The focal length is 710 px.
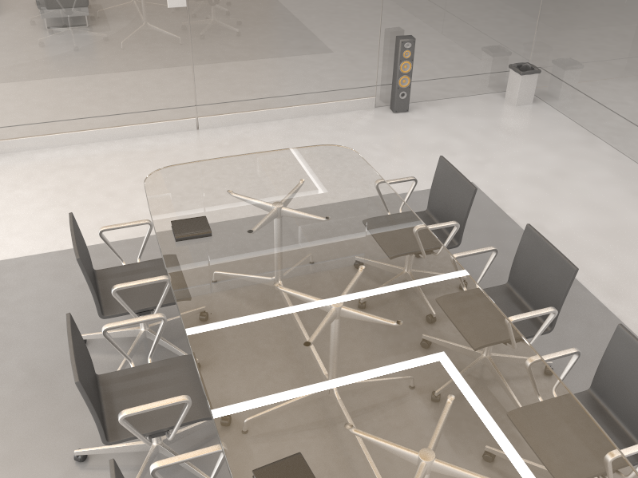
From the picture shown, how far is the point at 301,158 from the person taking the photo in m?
4.36

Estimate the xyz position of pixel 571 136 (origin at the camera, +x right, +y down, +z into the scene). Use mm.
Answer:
(2306, -934, 6409)

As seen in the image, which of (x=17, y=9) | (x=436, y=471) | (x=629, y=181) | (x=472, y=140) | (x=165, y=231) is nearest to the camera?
(x=436, y=471)

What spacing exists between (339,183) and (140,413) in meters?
1.75

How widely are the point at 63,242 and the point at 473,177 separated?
3151 millimetres

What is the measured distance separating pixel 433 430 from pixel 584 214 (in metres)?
3.25

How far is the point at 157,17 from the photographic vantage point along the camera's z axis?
570cm

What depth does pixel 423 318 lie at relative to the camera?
312 centimetres

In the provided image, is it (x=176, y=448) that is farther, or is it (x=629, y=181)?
(x=629, y=181)

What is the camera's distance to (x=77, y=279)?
448 centimetres

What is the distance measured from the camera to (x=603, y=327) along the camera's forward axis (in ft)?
13.8

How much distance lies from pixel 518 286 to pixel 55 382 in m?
2.49

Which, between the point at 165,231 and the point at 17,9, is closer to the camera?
the point at 165,231

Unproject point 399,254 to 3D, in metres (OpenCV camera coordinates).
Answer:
(0.40, 0.08, 3.53)

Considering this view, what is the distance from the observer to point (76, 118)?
5.91 meters

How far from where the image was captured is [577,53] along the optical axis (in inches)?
255

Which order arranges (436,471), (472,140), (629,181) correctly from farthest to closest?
(472,140)
(629,181)
(436,471)

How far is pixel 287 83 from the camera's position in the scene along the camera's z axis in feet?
20.9

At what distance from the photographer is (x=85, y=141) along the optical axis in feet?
19.8

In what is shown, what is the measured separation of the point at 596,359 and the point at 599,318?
0.39m

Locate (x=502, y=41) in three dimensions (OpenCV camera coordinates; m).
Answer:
(1.81, -1.94, 6.93)

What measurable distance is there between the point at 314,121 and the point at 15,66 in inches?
98.4

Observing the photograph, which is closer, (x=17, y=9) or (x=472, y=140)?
(x=17, y=9)
